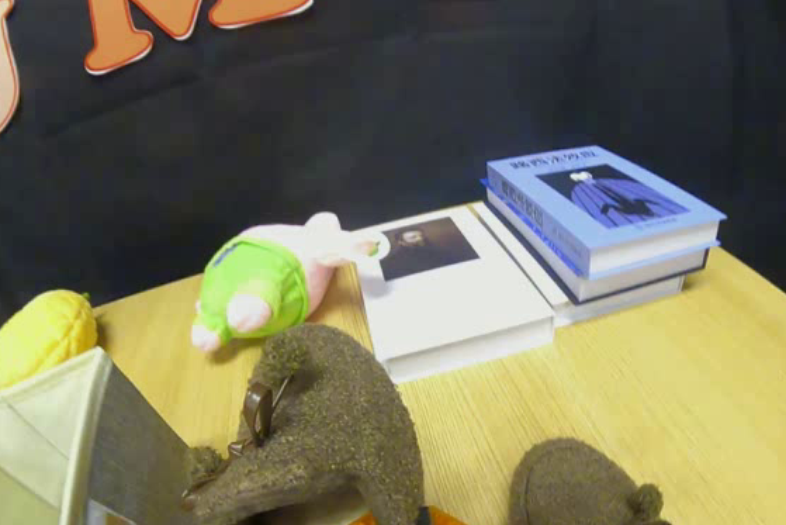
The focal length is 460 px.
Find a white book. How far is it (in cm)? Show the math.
Location: (454, 304)
Opposite edges: (364, 310), (521, 271)
Size in pixels = √((521 − 364)² + (310 − 271)²) = 162 px
Physical size ≈ 16.6 cm
Distance from the camera = focal length × physical size ÷ size in pixels = 460 × 16.6 ÷ 162 = 47.1 cm
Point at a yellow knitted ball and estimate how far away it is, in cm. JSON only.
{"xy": [48, 332], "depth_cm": 42.9}
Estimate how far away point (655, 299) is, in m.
0.443
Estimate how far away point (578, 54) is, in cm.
63.2
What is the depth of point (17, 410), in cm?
21.9
